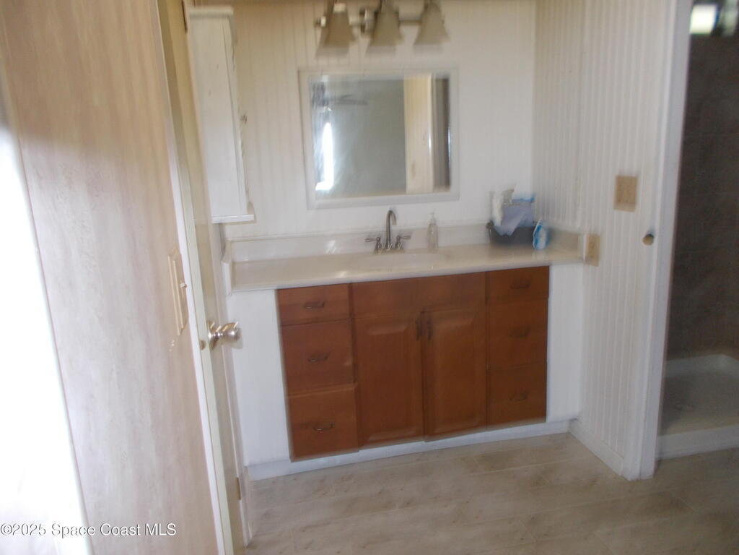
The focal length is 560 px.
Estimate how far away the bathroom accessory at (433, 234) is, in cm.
279.5
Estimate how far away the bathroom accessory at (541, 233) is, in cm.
268.8
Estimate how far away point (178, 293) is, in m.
0.81
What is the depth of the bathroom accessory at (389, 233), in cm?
270.3
